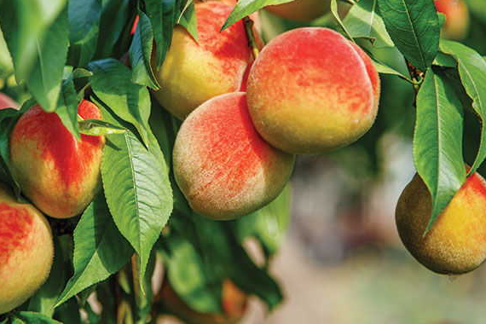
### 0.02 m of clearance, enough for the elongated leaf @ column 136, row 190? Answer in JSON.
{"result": false}

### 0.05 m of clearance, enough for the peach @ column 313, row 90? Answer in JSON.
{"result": false}

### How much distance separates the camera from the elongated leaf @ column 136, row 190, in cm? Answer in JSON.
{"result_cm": 46.0}

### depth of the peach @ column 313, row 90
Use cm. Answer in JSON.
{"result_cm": 45.6}

